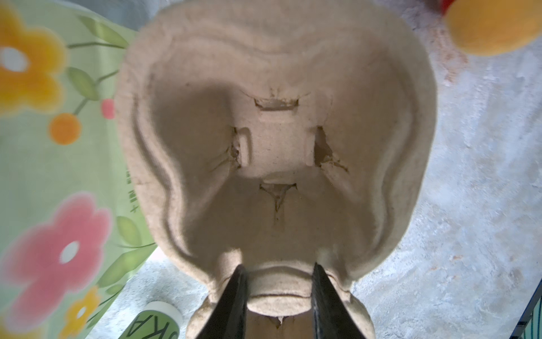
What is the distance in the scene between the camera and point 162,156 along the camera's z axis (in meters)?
0.068

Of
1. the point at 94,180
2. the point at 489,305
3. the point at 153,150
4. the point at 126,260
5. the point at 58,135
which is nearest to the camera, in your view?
the point at 153,150

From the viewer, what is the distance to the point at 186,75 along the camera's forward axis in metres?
0.062

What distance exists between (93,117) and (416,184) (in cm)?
17.7

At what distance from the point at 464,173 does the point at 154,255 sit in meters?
0.360

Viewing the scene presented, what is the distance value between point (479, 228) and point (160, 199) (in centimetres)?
28.9

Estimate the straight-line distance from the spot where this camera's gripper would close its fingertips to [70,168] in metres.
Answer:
0.129

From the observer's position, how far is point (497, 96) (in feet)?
0.515

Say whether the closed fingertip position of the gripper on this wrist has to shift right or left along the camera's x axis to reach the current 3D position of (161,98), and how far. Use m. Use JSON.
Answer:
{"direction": "left", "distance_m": 0.037}

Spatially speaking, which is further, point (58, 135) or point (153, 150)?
point (58, 135)

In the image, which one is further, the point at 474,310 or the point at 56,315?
the point at 474,310

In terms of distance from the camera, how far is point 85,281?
134 millimetres

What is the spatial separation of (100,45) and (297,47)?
13.2 cm

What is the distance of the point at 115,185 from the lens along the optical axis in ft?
0.492

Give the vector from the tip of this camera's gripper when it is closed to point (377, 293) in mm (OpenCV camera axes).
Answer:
(125, 100, 146)

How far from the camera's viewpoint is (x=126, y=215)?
0.168 metres

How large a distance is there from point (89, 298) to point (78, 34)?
0.545 feet

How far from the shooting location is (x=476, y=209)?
0.192 m

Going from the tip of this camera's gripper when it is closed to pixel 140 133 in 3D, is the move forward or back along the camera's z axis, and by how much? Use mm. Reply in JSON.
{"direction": "back", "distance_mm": 32}

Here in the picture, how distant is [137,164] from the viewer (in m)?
0.066

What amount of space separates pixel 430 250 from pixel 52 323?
12.61 inches

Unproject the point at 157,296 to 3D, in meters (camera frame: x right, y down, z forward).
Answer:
(-0.176, 0.175, 0.276)

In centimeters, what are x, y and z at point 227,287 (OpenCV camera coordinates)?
(-2.1, 4.6, 7.8)

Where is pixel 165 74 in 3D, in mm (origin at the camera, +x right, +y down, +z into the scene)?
(-35, -27, 59)

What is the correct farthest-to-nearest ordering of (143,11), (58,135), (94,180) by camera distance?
(143,11)
(94,180)
(58,135)

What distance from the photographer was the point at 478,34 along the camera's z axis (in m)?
0.103
